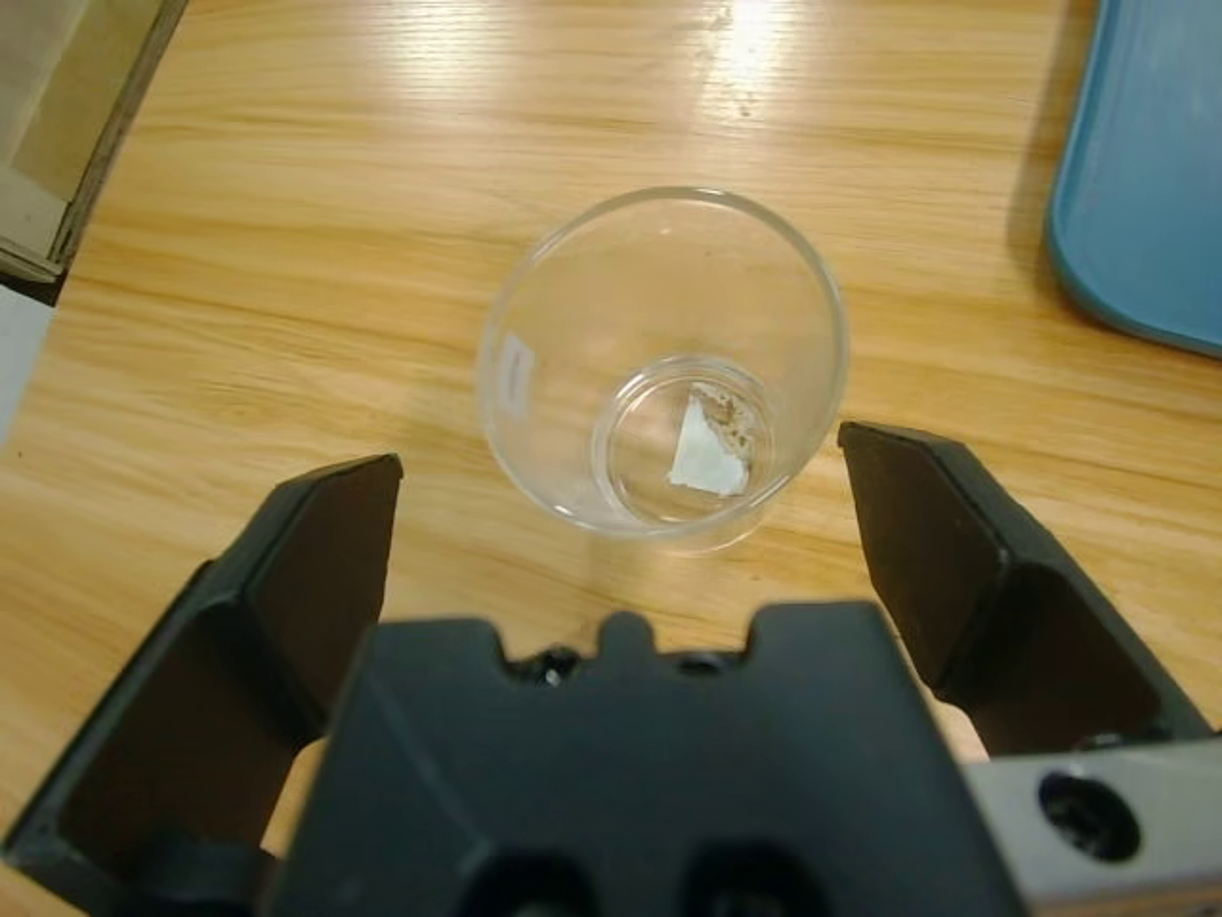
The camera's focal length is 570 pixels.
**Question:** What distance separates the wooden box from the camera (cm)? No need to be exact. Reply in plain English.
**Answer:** It's roughly 41 centimeters from the lens.

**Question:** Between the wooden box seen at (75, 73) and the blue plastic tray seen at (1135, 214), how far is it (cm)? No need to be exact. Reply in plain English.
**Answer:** It comes to 68 centimeters.

